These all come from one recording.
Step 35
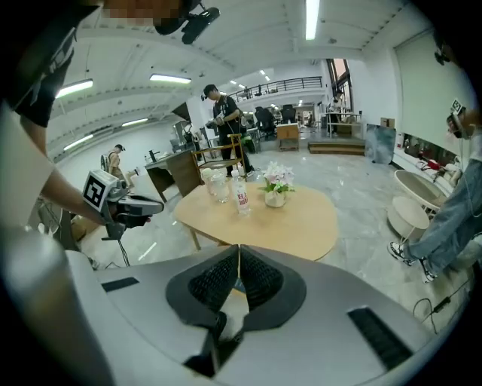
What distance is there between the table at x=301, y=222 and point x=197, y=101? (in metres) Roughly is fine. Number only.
4.9

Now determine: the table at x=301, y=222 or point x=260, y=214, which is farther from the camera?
point x=260, y=214

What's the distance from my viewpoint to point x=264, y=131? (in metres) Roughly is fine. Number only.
3.8

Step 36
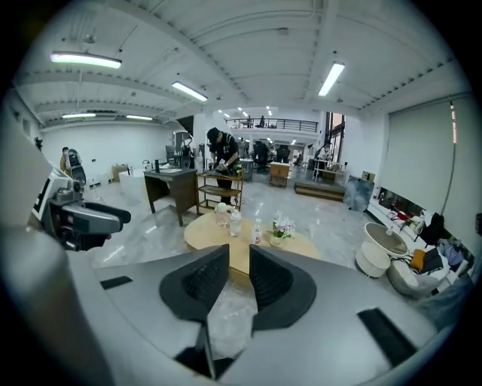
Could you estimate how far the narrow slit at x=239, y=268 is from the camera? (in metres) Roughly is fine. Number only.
0.6

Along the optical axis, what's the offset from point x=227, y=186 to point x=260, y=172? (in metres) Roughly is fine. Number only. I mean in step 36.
2.4

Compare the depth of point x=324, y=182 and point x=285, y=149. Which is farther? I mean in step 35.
point x=285, y=149

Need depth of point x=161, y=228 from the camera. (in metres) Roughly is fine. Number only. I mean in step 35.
1.3

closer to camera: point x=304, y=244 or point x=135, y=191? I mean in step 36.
point x=304, y=244

